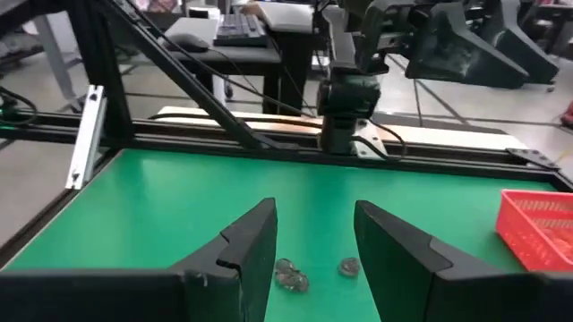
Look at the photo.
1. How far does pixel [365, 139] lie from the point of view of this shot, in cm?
Estimated at 48.5 centimetres.
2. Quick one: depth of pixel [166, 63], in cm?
40.3 centimetres or so.
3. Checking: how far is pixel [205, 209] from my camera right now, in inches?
About 14.8 inches.
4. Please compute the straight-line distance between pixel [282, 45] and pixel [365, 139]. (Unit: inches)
Just about 16.7 inches.
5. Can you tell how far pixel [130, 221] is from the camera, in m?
0.352 metres, roughly.
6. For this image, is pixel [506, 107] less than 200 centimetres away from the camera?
Nope.
